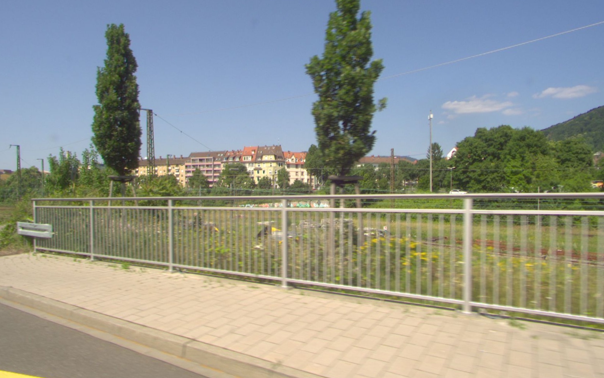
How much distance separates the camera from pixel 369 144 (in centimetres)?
735

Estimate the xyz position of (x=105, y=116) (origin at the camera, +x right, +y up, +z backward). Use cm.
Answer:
(-542, 192, -1028)

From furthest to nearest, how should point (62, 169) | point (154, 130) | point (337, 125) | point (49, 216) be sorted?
point (154, 130), point (62, 169), point (49, 216), point (337, 125)

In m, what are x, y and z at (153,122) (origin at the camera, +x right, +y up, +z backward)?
(-15.50, 6.68, -39.24)

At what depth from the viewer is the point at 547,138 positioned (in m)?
77.5

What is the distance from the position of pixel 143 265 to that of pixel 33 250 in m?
4.00

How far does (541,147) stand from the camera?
254 ft

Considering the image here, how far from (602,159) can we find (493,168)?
17.4 meters

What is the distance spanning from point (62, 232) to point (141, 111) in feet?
13.3

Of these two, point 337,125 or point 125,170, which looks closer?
point 337,125

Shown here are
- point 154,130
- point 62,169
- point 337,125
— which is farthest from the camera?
point 154,130

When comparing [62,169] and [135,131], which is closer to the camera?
[135,131]

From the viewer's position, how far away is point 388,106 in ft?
22.7

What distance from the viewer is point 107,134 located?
10.4 meters

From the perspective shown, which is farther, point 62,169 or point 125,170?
point 62,169

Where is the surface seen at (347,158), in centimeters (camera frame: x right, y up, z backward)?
(89, 57, -749)

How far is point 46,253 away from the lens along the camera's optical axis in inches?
349

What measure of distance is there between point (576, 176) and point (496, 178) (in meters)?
13.5

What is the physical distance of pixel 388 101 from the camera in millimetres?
6832

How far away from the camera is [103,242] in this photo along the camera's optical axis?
8.48 m

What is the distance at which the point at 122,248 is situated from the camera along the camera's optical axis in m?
8.27

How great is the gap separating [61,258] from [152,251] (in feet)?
6.96

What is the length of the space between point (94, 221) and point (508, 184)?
83.7m
